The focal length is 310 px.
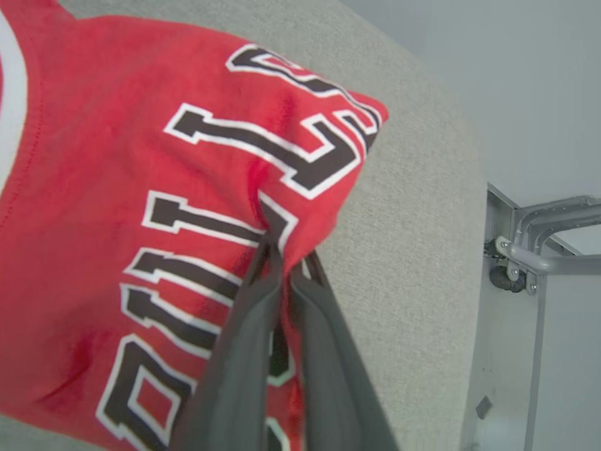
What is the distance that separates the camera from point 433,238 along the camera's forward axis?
263mm

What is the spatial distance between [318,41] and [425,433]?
12.26 inches

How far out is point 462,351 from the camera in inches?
8.97

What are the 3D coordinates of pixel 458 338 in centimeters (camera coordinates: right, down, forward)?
(11.9, 8.5, 23.4)

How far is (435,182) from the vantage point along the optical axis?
0.281 meters

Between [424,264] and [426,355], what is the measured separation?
0.069 m

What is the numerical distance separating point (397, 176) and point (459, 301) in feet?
0.378

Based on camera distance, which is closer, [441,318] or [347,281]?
[347,281]

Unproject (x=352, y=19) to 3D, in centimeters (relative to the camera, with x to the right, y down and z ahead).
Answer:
(4.6, -18.5, 27.1)

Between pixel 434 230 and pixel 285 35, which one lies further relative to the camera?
pixel 434 230

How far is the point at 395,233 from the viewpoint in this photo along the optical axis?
0.242 m

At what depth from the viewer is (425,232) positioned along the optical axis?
0.852 ft

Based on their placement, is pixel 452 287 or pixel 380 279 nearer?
pixel 380 279

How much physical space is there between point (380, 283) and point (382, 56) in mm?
205

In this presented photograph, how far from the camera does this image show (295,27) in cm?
22.9

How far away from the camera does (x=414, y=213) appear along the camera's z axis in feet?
0.841

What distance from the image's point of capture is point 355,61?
0.256 metres
